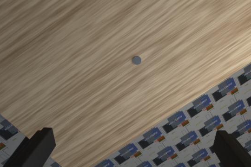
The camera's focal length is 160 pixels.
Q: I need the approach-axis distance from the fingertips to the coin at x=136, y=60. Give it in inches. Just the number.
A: 9.4
